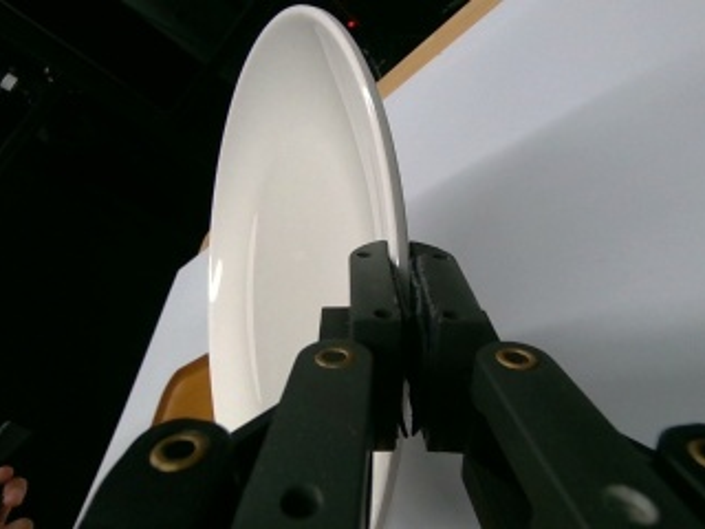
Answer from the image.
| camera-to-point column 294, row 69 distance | 19 centimeters |
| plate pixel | column 302, row 199 |
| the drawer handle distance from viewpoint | no drawer handle in view |
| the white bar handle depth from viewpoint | not in the image |
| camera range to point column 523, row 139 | 30 centimeters |
